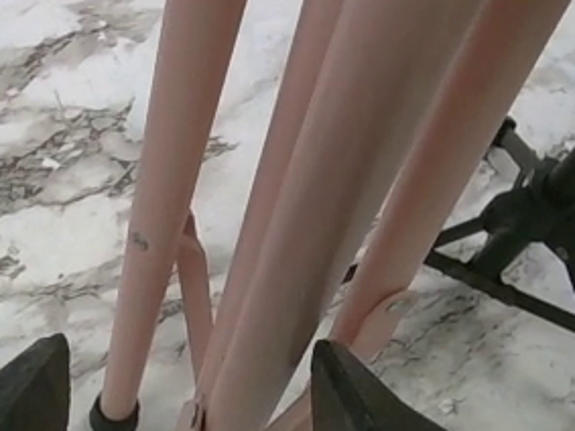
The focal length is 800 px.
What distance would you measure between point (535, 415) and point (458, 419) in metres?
0.038

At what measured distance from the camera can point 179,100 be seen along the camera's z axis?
166 millimetres

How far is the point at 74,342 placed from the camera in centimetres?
33.6

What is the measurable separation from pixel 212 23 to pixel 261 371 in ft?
0.231

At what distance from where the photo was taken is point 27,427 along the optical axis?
0.363 ft

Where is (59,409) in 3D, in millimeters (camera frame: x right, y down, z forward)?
(-39, 33, 132)

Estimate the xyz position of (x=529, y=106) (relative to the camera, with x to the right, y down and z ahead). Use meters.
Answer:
(0.136, -0.061, 0.465)

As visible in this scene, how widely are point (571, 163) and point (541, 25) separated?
177mm

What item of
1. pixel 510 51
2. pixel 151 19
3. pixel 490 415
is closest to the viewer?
pixel 510 51

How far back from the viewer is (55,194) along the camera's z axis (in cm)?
37.1

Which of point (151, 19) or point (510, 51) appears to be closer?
point (510, 51)

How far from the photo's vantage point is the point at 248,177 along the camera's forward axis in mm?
399

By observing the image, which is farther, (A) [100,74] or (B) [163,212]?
(A) [100,74]

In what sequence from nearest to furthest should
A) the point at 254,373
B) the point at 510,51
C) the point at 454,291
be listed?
the point at 510,51 < the point at 254,373 < the point at 454,291

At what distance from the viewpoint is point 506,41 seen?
0.140 meters

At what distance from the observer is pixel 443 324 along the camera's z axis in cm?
38.0

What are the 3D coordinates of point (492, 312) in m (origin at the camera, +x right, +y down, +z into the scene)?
(0.098, 0.047, 0.390)

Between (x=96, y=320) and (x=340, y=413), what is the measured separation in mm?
250

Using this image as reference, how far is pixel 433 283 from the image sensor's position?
39.1cm

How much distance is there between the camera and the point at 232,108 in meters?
0.420

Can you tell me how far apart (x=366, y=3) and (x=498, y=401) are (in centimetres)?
29.8

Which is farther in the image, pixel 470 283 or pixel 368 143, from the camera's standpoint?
pixel 470 283

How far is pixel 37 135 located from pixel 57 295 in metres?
0.088
